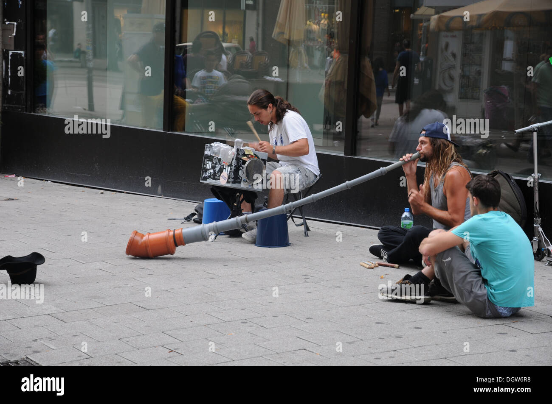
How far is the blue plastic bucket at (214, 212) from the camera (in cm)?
1507.0
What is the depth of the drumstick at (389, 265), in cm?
1296.9
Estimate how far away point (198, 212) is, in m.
16.281
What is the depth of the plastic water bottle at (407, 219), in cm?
1506.2
